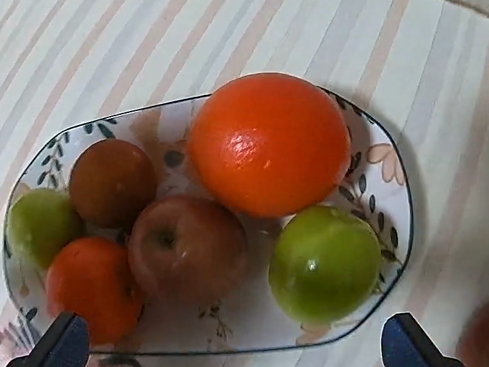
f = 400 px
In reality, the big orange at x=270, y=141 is 7.7 centimeters wide.
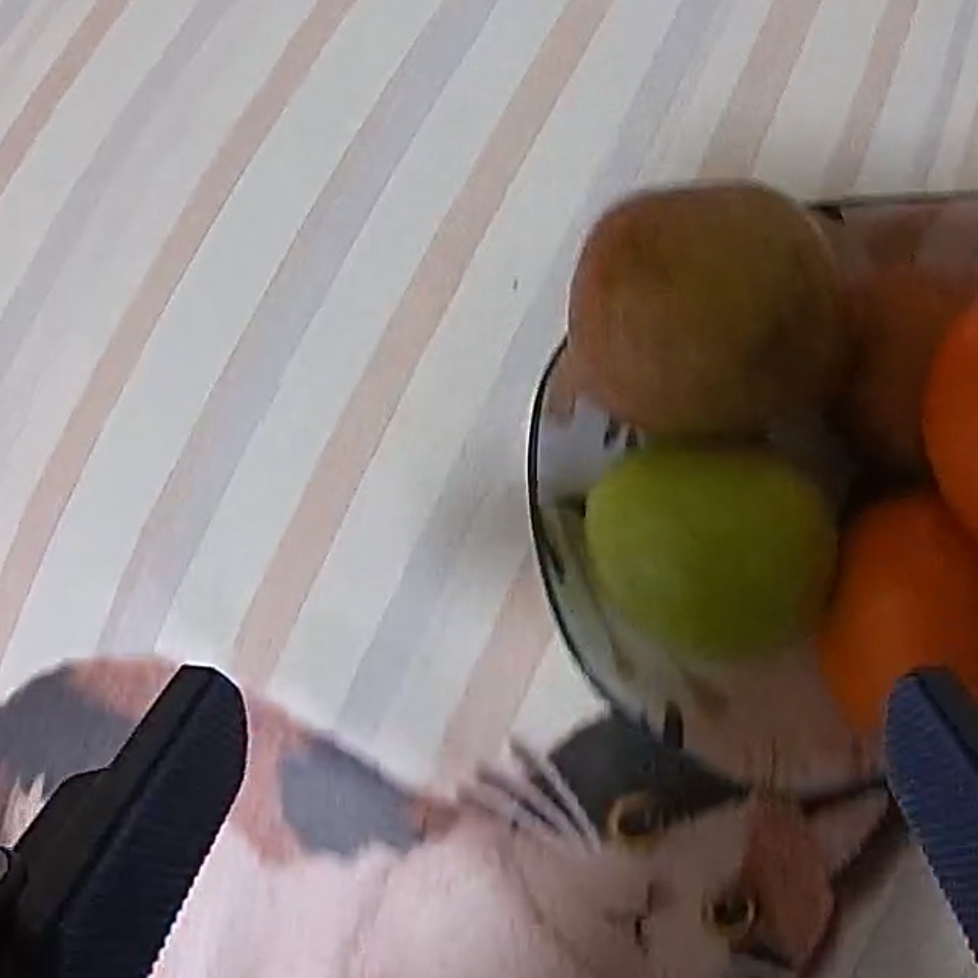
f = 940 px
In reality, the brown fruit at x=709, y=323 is 5.9 centimeters wide.
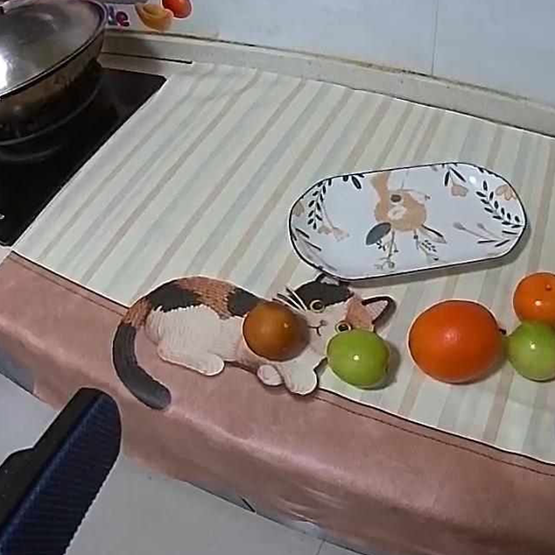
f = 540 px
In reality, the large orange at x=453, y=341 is 8.9 centimeters wide.
